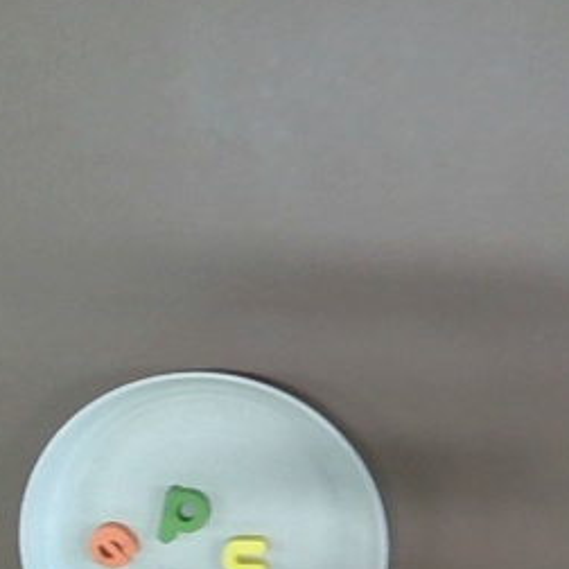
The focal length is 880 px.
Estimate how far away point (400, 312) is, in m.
0.47
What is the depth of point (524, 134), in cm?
44.7
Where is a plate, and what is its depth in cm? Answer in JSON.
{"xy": [204, 520], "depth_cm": 48.5}
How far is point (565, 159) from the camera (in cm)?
45.0
